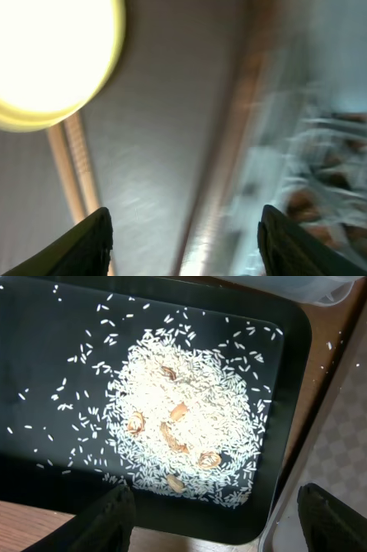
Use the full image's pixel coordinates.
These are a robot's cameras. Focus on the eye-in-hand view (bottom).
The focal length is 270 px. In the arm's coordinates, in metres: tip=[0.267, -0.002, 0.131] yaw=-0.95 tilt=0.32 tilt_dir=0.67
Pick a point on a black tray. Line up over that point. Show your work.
Black tray: at (22, 353)
Where the gripper would land: (215, 421)
Offset right in the image ≈ -0.167 m
Offset up in the image ≈ 0.057 m
Image right, in the arm's axes = (cos(yaw), sin(yaw)) = (cos(-0.95), sin(-0.95)) = (0.582, -0.813)
Image up, in the arm's axes = (-sin(yaw), cos(yaw)) = (0.813, 0.582)
Move = offset right × image right + offset up × image up = -0.167 × (0.582, -0.813) + 0.057 × (0.813, 0.582) = (-0.051, 0.169) m
Goal = tip + move = (0.267, -0.002) + (-0.051, 0.169) = (0.216, 0.167) m
Distance to move = √((-0.051)² + 0.169²) = 0.177 m
Lined up already (within 0.02 m)? 0.177 ≥ 0.02, so no
